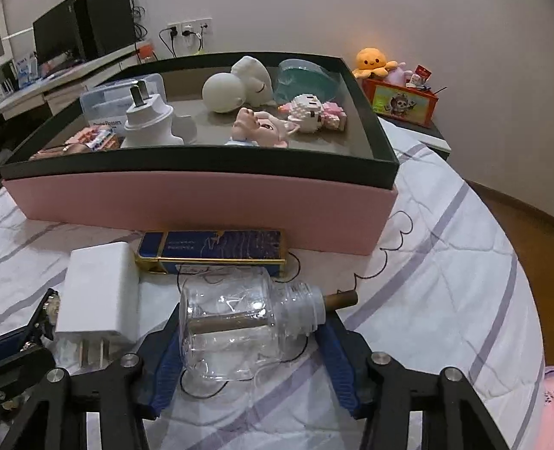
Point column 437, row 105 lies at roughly 109.2 cm from the camera.
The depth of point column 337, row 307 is 10.5 cm.
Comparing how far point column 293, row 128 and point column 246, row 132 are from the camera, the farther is point column 293, row 128.
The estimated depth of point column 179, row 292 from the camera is 12.3 cm.
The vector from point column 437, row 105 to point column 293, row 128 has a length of 135.8 cm.
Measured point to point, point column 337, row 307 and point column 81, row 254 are 13.2 cm apart.
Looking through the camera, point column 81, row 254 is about 11.3 cm away.
